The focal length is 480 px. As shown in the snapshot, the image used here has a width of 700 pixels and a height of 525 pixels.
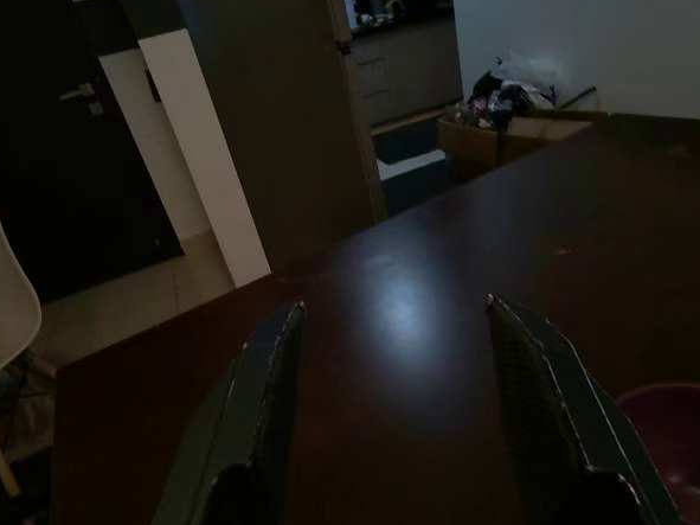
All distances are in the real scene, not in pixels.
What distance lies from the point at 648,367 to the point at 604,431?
33.1cm

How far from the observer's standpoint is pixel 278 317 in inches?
4.10

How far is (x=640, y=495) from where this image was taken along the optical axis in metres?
0.065

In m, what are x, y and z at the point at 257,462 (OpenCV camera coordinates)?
(-0.013, 0.029, 0.070)

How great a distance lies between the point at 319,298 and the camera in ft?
1.797

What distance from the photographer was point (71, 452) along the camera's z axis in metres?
0.423

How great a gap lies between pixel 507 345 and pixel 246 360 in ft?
0.169

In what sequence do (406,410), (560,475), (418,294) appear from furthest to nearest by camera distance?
1. (418,294)
2. (406,410)
3. (560,475)

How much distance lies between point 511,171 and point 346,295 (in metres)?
0.395

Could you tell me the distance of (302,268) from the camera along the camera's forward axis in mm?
619

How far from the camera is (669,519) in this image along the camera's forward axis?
0.065 m

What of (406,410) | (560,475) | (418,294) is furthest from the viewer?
(418,294)

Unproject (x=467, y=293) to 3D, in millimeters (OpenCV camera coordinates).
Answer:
(118, 31, 486)

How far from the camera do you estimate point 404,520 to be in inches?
11.40

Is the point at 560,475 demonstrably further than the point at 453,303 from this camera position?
No

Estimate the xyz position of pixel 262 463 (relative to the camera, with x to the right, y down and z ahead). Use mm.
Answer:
(-13, 29, 71)

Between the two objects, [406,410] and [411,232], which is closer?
[406,410]

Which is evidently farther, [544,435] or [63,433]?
[63,433]

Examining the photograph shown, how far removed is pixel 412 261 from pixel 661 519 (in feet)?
1.674

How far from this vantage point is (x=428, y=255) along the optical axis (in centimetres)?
57.5

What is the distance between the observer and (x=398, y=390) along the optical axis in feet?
1.274
